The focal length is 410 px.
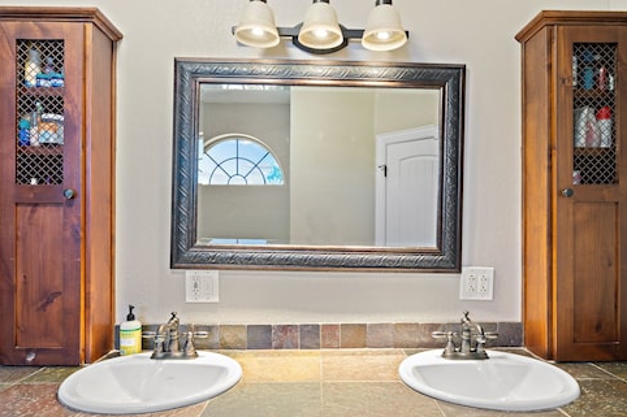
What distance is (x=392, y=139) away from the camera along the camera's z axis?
1.60 meters

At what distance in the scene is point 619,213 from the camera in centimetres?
140

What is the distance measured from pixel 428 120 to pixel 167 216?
1.07 metres

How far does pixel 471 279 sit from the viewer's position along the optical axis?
5.15 ft

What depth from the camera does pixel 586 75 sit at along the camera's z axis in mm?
1417

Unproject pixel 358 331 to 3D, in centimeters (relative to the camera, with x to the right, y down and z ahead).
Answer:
(17, 47, 154)

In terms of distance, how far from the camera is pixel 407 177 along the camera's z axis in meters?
1.59

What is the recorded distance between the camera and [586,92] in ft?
4.62

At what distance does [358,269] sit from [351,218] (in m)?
0.20

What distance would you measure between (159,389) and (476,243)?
4.11ft

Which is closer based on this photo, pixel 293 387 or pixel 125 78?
pixel 293 387

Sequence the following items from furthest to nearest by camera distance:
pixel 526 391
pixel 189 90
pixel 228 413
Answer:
pixel 189 90
pixel 526 391
pixel 228 413

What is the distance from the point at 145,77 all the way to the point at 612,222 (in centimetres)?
176

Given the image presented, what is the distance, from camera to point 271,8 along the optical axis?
5.04ft

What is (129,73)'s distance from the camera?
62.2 inches

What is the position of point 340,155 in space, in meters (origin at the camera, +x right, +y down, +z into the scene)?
(0.10, -0.20, 1.59)

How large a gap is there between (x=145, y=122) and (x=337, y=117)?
0.73 meters

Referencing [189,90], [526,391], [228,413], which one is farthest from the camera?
[189,90]

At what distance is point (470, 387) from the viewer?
1369 mm

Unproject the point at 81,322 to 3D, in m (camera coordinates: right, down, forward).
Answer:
(-0.77, 0.38, 1.37)

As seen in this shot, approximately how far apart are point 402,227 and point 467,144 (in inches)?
16.1

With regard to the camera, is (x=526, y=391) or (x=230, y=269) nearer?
(x=526, y=391)

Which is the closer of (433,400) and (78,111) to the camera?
(433,400)
